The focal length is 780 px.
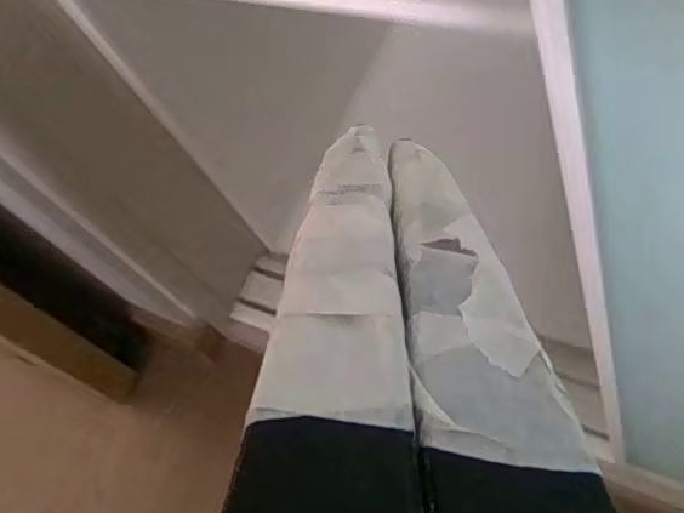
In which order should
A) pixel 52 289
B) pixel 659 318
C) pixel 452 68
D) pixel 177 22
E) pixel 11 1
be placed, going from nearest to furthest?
1. pixel 659 318
2. pixel 11 1
3. pixel 177 22
4. pixel 52 289
5. pixel 452 68

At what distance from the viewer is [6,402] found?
3.436 ft

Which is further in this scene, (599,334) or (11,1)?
(11,1)

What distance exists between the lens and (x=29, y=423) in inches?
40.25

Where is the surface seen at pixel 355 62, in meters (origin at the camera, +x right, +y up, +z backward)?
(0.016, 0.239, -0.946)

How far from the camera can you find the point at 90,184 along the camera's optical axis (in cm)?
68.4

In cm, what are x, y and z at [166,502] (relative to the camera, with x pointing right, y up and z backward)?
(-20.5, -28.4, -91.5)

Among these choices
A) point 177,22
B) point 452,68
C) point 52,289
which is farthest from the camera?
point 452,68

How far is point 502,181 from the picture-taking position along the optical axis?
0.905 meters

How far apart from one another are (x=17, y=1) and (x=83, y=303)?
426 mm

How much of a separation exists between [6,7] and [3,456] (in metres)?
0.659

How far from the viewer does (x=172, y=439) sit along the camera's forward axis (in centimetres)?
95.3

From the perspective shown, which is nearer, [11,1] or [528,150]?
[11,1]

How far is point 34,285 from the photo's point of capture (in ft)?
2.747

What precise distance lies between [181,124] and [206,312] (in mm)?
245

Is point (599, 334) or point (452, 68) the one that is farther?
point (452, 68)

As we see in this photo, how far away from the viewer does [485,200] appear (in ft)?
2.950

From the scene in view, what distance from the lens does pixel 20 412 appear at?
40.63 inches

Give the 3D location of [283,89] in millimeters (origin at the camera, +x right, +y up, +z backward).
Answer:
(-66, 185, -845)

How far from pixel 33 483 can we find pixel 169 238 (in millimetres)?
412

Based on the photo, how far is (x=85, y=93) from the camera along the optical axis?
2.120 ft

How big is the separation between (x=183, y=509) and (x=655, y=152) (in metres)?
0.757

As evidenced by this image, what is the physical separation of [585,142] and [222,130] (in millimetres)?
523
